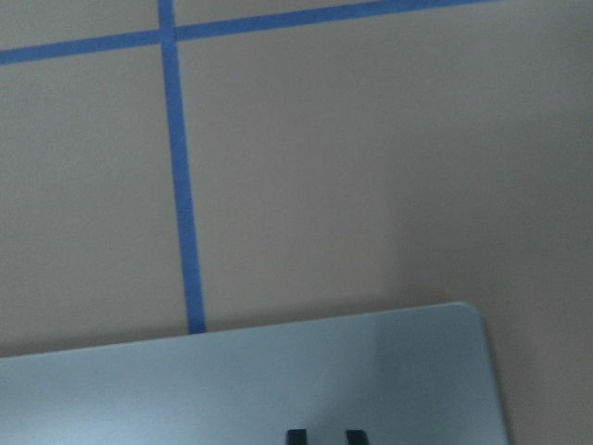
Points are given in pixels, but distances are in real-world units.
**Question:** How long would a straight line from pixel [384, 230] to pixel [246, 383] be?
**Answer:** 4.5 inches

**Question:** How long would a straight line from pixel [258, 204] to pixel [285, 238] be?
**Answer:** 1.0 inches

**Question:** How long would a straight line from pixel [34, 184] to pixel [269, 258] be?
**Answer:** 5.9 inches

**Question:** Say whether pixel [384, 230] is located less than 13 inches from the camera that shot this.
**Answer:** yes

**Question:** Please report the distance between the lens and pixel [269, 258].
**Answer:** 9.7 inches

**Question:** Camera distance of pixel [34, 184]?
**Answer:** 10.2 inches

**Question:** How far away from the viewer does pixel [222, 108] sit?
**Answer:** 10.2 inches

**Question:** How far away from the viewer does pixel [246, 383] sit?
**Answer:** 9.0 inches

